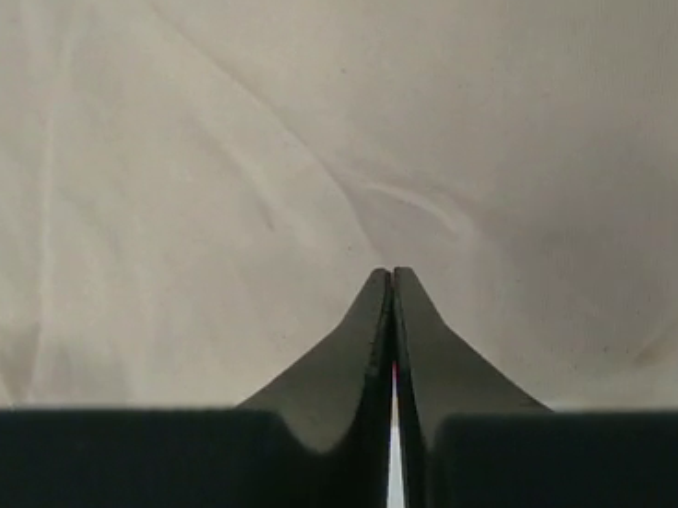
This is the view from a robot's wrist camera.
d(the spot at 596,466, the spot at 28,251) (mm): 307
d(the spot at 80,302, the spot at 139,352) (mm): 32
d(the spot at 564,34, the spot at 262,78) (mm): 110
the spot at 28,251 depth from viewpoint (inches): 12.0
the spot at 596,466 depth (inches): 1.3
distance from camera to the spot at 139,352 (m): 0.295
